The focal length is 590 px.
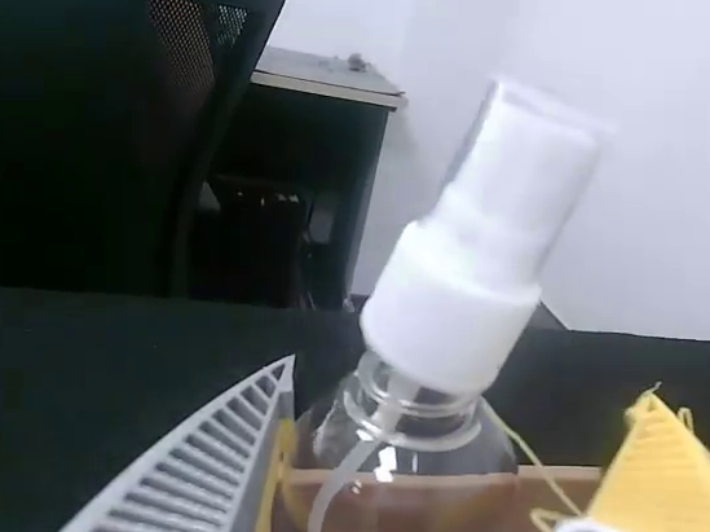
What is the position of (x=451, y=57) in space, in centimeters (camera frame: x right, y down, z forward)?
(22.0, -47.2, 132.6)

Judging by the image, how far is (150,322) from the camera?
0.929ft

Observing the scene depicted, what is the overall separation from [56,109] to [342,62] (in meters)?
1.033

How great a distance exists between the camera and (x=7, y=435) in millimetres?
208

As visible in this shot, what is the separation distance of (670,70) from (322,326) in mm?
709

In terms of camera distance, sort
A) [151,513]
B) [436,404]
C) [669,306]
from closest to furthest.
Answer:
[151,513], [436,404], [669,306]

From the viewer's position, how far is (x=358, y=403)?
0.357ft

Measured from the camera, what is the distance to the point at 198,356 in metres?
0.269

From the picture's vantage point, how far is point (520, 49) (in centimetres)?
114.9

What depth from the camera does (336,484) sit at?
0.107m

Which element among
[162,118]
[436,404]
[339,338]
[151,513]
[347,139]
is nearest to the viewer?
[151,513]

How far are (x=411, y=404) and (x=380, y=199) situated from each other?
4.720ft

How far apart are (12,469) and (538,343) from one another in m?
0.262

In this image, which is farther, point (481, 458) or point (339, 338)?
point (339, 338)

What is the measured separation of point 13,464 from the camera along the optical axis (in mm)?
198

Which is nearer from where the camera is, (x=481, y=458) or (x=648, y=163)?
(x=481, y=458)

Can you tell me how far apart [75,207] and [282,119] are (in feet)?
2.419

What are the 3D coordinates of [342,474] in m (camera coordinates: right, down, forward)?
(-0.002, 0.038, 0.107)

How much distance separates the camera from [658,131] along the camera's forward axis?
80.5 cm

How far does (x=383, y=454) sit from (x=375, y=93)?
1.195 metres

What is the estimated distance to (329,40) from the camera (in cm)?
146.0

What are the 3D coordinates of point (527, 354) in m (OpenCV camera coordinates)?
(0.095, 0.049, 0.325)

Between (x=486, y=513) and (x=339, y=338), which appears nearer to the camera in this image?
(x=486, y=513)
